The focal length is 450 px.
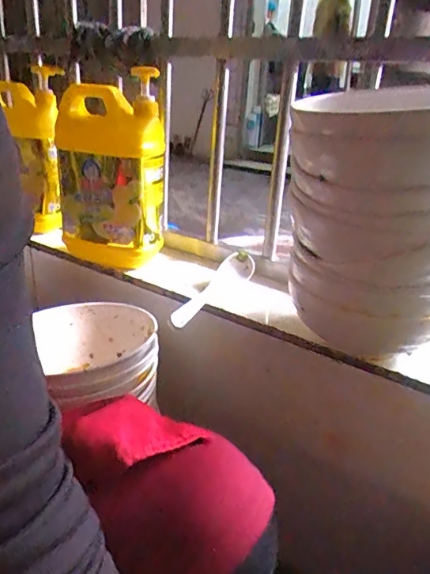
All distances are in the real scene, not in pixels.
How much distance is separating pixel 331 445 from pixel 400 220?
0.917 ft

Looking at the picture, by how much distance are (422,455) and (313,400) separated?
0.121 meters

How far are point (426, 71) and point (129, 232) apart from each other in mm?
390

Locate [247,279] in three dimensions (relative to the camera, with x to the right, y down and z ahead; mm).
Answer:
(44, -10, 614)

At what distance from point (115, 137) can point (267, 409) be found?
39.6 centimetres

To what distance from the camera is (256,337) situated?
1.765 feet

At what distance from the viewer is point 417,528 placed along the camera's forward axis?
47.6 centimetres

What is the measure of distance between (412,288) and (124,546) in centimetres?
29.9

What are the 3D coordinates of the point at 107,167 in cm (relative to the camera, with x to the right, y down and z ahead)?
(-14.0, -15.7, 59.4)

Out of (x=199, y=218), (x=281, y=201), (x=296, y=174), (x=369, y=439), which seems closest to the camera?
(x=296, y=174)

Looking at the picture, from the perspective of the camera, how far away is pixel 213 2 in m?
0.581

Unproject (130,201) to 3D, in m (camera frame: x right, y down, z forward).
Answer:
(-0.113, -0.114, 0.604)

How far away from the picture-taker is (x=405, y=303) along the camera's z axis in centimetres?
40.3

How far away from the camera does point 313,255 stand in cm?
43.3

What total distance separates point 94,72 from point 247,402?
20.58 inches

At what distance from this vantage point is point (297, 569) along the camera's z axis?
564 mm

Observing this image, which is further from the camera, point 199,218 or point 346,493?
point 199,218

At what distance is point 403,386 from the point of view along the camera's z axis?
452mm

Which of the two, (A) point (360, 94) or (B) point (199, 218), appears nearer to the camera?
(A) point (360, 94)

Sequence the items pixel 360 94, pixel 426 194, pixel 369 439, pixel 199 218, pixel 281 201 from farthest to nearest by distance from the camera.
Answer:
1. pixel 199 218
2. pixel 281 201
3. pixel 360 94
4. pixel 369 439
5. pixel 426 194

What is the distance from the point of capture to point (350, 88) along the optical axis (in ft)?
1.828

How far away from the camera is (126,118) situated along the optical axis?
57.9cm

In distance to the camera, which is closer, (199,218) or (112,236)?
(112,236)
